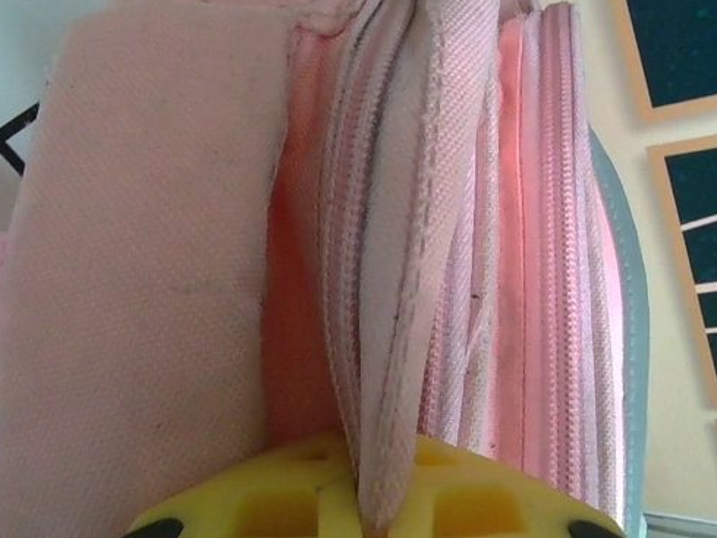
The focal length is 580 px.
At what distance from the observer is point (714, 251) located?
484mm

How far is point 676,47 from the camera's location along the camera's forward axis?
38.7cm

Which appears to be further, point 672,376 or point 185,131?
point 672,376

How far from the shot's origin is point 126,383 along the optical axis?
7.5 cm

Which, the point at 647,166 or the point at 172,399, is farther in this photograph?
the point at 647,166

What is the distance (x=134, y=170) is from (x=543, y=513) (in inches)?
2.66

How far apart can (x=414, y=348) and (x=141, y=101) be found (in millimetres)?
51

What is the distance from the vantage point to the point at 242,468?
78 millimetres

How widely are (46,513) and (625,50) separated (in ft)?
1.430

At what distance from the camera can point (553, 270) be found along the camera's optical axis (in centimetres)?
11.3

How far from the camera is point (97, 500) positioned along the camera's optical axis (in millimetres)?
74

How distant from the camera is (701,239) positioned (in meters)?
0.482

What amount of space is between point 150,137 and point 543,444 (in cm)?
8.6

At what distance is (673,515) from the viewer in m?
0.778

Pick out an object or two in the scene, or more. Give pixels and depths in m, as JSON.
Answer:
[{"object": "bag", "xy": [141, 260], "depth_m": 0.077}]

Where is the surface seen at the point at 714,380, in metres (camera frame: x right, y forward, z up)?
(0.360, 0.587, -0.113)

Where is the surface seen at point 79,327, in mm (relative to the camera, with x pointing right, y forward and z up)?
(-37, 77, -8)

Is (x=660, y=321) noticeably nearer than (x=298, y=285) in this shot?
No
